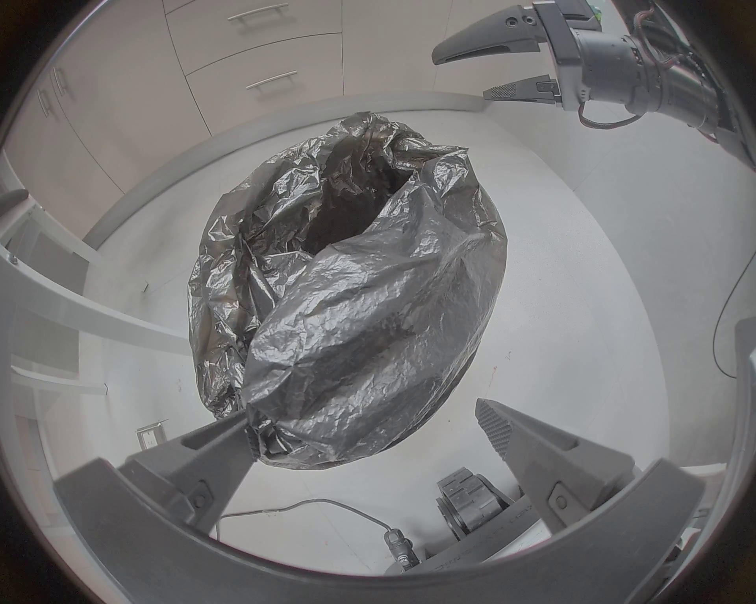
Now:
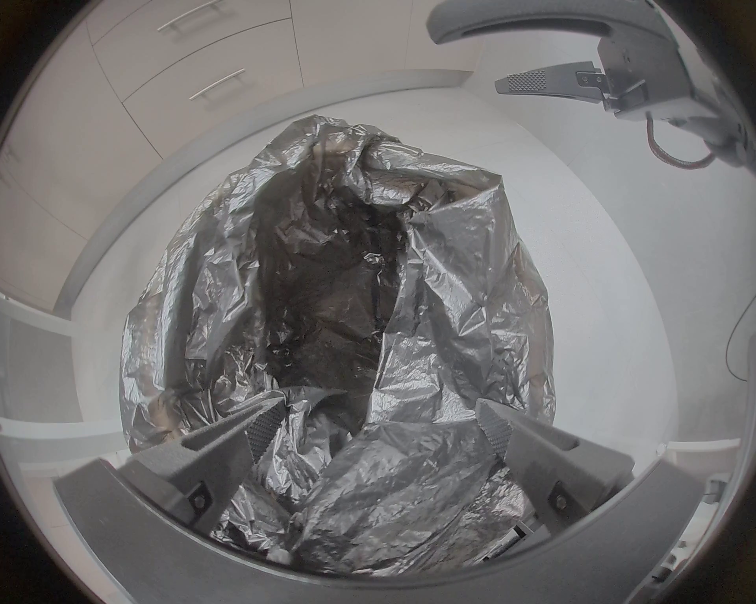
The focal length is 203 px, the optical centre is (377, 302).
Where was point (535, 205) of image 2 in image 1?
[535, 219]
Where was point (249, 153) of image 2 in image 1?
[289, 146]
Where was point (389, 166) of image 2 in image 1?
[407, 149]
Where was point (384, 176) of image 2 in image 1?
[404, 154]
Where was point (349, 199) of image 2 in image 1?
[381, 166]
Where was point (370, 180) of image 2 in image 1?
[395, 156]
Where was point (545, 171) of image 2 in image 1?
[549, 193]
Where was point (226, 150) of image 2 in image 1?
[268, 139]
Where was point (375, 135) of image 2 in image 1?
[403, 131]
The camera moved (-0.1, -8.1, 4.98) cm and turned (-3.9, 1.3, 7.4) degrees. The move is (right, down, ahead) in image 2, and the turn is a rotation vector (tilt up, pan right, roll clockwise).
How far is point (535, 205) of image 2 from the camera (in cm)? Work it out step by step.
Match in image 1: (535, 219)
Lens distortion: too large to triangulate
Estimated depth ≈ 44.9 cm
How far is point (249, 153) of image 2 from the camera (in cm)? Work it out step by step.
Match in image 1: (289, 146)
Lens distortion: too large to triangulate
Estimated depth ≈ 45.3 cm
